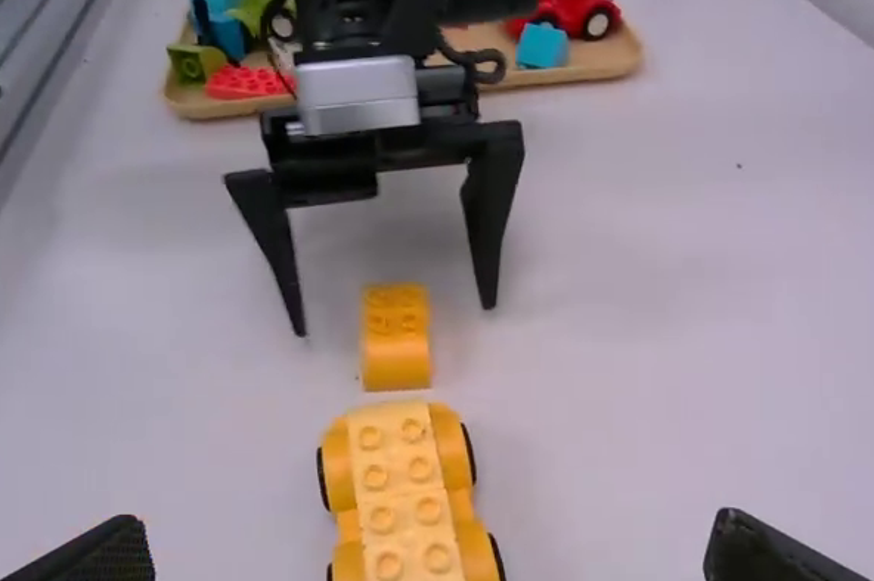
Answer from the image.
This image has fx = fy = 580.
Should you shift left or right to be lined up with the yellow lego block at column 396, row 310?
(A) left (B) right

(A)

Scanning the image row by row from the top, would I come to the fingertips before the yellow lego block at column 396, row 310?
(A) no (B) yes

(A)

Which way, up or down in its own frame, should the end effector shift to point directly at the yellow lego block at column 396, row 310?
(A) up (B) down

(B)

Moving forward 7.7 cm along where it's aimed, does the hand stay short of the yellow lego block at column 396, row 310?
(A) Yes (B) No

(A)

